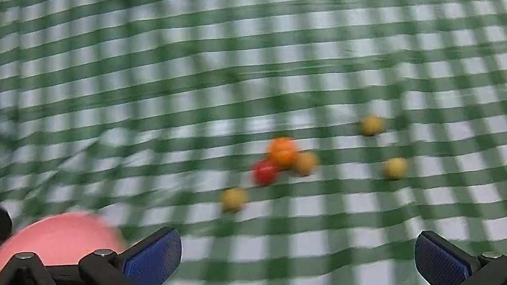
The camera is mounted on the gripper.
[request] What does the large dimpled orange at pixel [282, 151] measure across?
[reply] 4.0 cm
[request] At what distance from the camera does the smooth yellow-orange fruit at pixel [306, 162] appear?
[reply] 44.6 cm
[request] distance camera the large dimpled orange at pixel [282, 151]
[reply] 45.1 cm
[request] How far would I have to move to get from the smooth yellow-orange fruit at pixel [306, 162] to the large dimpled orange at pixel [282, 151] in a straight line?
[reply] 3.3 cm
